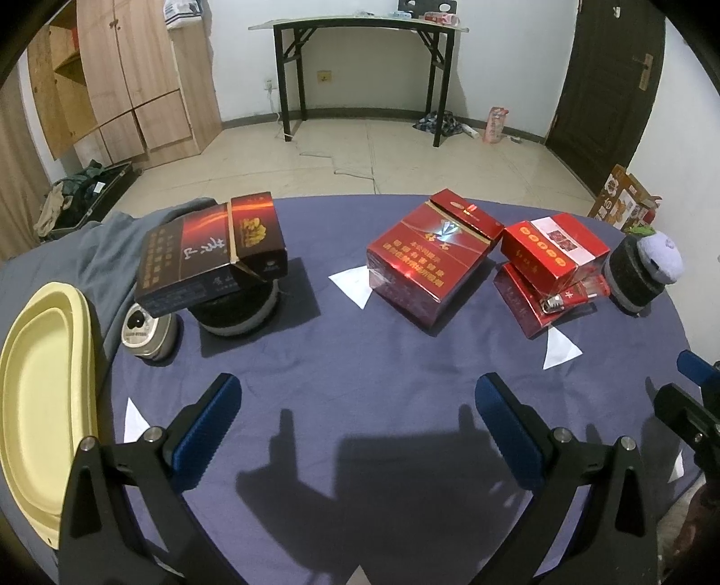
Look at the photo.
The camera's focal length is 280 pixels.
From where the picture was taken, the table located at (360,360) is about 18 cm away.
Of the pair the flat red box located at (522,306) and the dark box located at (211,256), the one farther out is the flat red box.
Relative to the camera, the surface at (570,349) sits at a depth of 18 cm.
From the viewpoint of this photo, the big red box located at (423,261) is 16 cm away.
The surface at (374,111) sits 154 cm from the camera.
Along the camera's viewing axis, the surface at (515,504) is 12 cm out.
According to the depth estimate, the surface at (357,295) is 20 cm from the camera.
